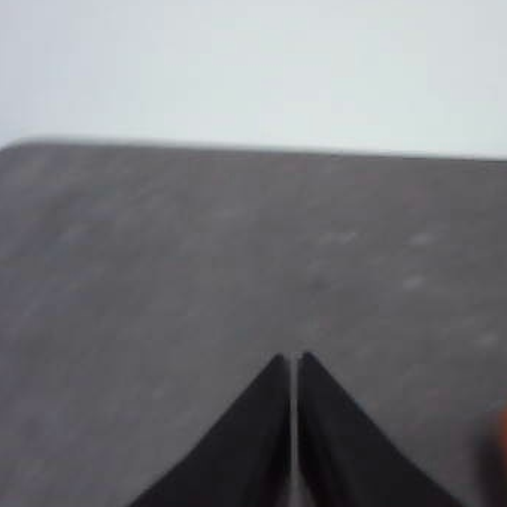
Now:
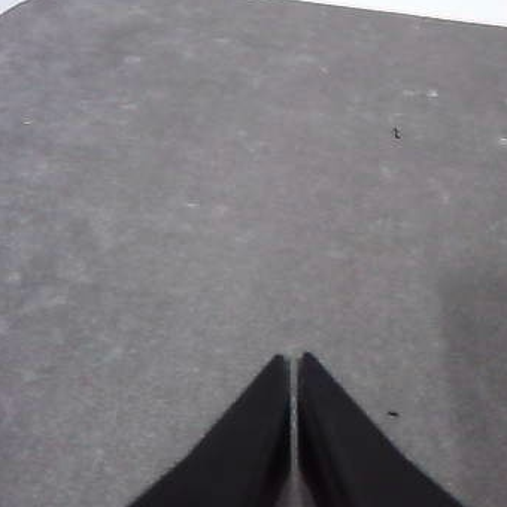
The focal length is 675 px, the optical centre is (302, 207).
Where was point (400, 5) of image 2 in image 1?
[315, 143]
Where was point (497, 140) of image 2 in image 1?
[406, 283]
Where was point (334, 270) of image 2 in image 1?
hidden
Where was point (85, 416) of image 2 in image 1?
out of view
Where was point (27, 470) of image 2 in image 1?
out of view
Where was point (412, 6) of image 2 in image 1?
[326, 144]
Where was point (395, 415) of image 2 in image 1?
out of view
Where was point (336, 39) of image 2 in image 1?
[259, 186]
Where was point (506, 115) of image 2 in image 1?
[413, 254]
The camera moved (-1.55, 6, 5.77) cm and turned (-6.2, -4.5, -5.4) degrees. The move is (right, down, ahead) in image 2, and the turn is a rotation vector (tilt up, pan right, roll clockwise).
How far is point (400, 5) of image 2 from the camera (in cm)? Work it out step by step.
In image 1: (315, 143)
Lens distortion: small
Without the rotation = (315, 143) rotated by (6.2, 4.5, 5.4) degrees = (378, 72)
Shift in y = 72 - 5 = 67 px
Pixels from centre = 72 - 207 = -135 px
Depth = (focal length * move down - pixels from centre * move ahead) / shift = (675 * 6 - (-135) * 5.77) / 67 = (4050 - (-778.95)) / 67 = 4828.95 / 67 = 72.1 cm
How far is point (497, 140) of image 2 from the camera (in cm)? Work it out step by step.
In image 1: (406, 283)
Lens distortion: small
Without the rotation = (406, 283) rotated by (6.2, 4.5, 5.4) degrees = (456, 222)
Shift in y = 222 - 140 = 82 px
Pixels from centre = 222 - 207 = 15 px
Depth = (focal length * move down - pixels from centre * move ahead) / shift = (675 * 6 - 15 * 5.77) / 82 = (4050 - 86.55) / 82 = 3963.45 / 82 = 48.3 cm
